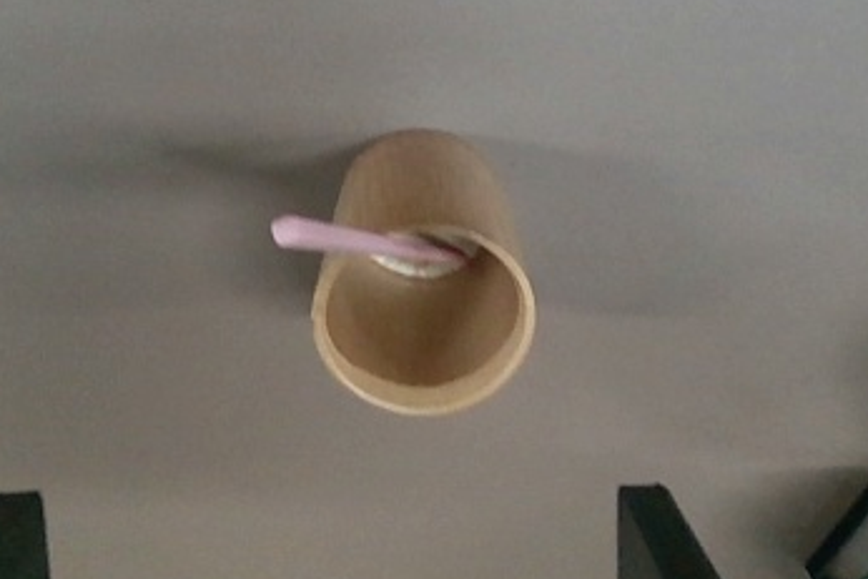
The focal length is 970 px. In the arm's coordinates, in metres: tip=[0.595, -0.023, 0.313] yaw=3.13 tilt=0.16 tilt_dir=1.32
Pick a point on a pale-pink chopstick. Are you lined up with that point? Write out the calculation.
Pale-pink chopstick: at (289, 231)
Spot straight below the gripper: (394, 98)
Error right in the image ≈ -0.025 m
Error up in the image ≈ 0.000 m
Image right, in the arm's axes = (cos(yaw), sin(yaw)) = (cos(3.13), sin(3.13)) = (-1.000, 0.012)
Image up, in the arm's axes = (-sin(yaw), cos(yaw)) = (-0.012, -1.000)
Move = error right × image right + error up × image up = -0.025 × (-1.000, 0.012) + 0.000 × (-0.012, -1.000) = (0.025, 0.000) m
Goal = tip + move = (0.595, -0.023) + (0.025, 0.000) = (0.620, -0.023) m
Length of the move = √(0.025² + 0.000²) = 0.025 m
Lined up (within 0.02 m)? 0.025 ≥ 0.02, so no
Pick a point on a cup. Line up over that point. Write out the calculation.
Cup: at (420, 339)
Spot straight below the gripper: (394, 98)
Error right in the image ≈ 0.012 m
Error up in the image ≈ -0.090 m
Image right, in the arm's axes = (cos(yaw), sin(yaw)) = (cos(3.13), sin(3.13)) = (-1.000, 0.012)
Image up, in the arm's axes = (-sin(yaw), cos(yaw)) = (-0.012, -1.000)
Move = error right × image right + error up × image up = 0.012 × (-1.000, 0.012) + (-0.090) × (-0.012, -1.000) = (-0.011, 0.090) m
Goal = tip + move = (0.595, -0.023) + (-0.011, 0.090) = (0.584, 0.067) m
Length of the move = √((-0.011)² + 0.090²) = 0.091 m
Lined up before moving (within 0.02 m)? 0.091 ≥ 0.02, so no
